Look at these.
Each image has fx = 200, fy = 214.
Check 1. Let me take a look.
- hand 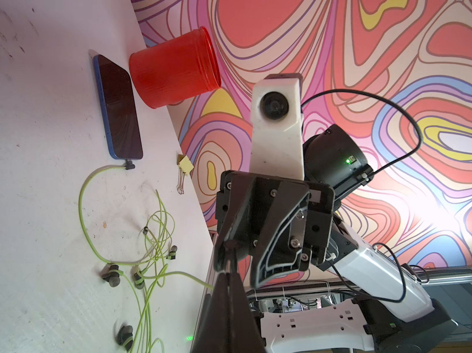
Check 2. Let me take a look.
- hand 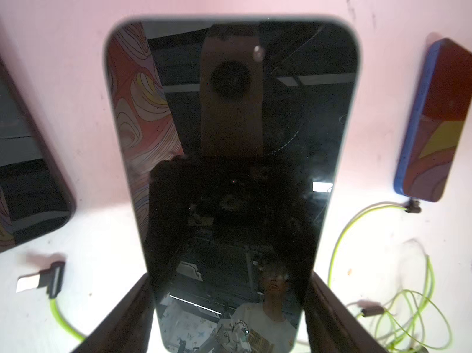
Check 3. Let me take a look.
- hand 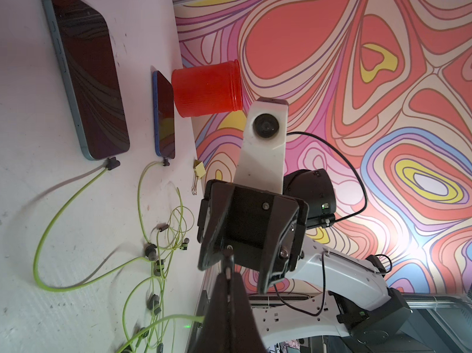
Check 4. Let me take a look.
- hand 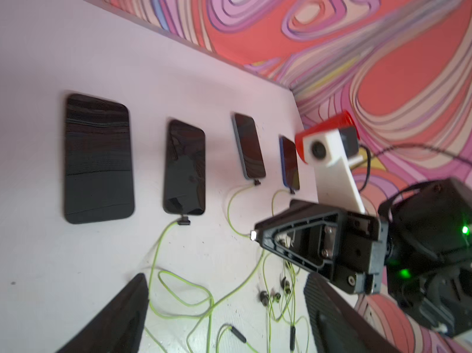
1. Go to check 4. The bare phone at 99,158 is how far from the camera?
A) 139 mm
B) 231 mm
B
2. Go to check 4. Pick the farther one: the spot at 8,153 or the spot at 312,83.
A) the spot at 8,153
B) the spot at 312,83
B
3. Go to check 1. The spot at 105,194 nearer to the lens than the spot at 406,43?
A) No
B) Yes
B
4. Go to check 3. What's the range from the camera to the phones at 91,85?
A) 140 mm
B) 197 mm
B
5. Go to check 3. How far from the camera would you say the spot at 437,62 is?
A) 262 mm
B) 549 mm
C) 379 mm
B
